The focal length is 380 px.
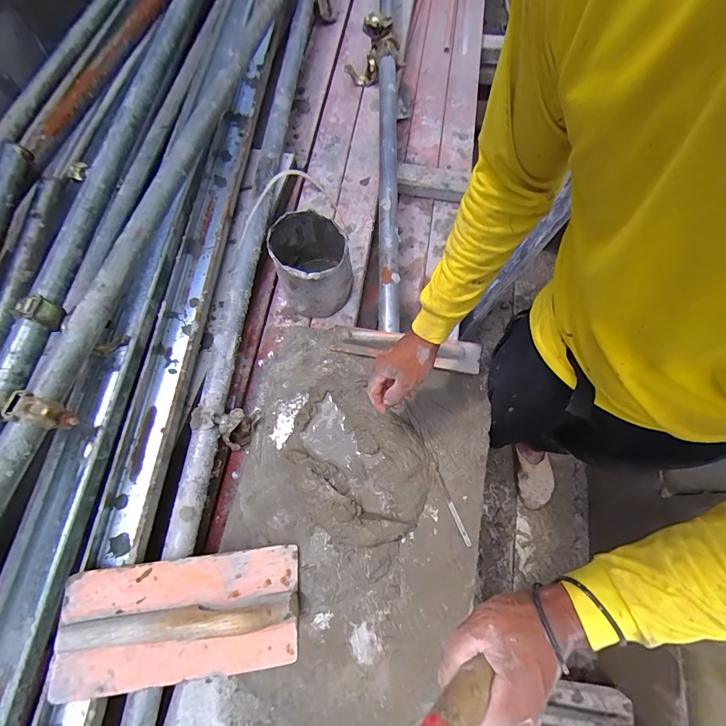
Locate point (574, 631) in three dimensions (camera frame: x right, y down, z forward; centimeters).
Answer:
(18.7, 23.7, 33.2)

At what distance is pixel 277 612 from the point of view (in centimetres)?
57.8

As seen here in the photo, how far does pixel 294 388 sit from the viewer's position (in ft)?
2.56

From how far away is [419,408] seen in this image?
0.73m

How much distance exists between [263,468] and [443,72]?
141.3 centimetres

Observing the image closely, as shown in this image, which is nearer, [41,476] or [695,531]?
[695,531]

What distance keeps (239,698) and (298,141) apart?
1242 mm

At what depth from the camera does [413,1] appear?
1.30 m

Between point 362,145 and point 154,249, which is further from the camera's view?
point 362,145

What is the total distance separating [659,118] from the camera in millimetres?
194

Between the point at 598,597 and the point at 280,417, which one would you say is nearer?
the point at 598,597

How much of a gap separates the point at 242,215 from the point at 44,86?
72.4 centimetres

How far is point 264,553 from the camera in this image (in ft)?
2.11

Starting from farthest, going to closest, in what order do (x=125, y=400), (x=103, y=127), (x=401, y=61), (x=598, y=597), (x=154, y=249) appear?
(x=401, y=61)
(x=103, y=127)
(x=154, y=249)
(x=125, y=400)
(x=598, y=597)

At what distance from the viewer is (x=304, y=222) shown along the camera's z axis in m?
0.81

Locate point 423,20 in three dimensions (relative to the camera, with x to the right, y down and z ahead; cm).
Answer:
(21.6, -121.6, 133.8)

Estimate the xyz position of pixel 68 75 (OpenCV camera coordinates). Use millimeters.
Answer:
(-818, -799, 1048)

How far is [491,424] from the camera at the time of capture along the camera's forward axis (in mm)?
709

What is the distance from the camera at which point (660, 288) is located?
0.821ft

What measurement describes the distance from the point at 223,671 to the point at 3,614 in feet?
1.10

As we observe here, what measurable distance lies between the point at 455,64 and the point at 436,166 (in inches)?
18.17

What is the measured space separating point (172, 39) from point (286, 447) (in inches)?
37.61

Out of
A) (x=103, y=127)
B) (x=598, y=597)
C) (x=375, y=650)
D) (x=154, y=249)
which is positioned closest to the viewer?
(x=598, y=597)
